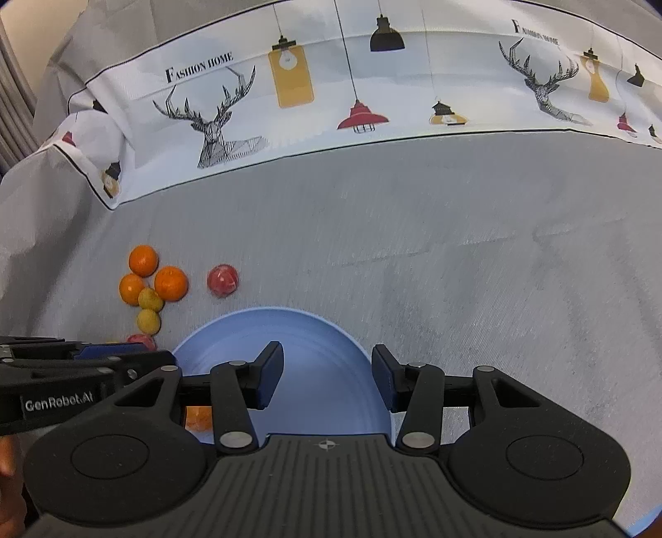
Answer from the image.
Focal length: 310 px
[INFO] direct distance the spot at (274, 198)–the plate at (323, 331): 20.8 centimeters
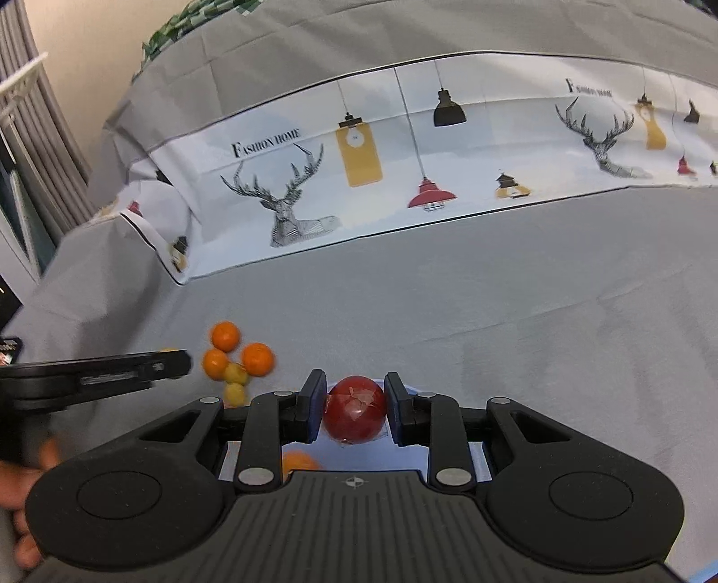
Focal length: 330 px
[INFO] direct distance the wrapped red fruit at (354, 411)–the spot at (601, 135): 66.8 centimeters
